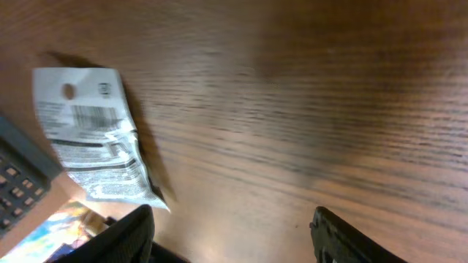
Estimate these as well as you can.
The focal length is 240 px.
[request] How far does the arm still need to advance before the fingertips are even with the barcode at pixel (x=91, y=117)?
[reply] Around 77 mm forward.
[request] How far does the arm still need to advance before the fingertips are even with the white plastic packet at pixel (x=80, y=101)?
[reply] Around 77 mm forward.
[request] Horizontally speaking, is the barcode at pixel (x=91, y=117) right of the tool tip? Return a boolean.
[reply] False
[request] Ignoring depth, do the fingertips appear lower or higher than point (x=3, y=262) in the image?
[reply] The fingertips are higher in the image.
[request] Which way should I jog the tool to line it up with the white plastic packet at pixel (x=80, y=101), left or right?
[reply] Left, that's it.
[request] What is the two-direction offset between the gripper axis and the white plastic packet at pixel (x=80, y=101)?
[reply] It's 101 mm left and 24 mm up.
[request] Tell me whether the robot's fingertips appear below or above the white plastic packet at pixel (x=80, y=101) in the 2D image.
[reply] In the 2D image, the robot's fingertips are below the white plastic packet at pixel (x=80, y=101).
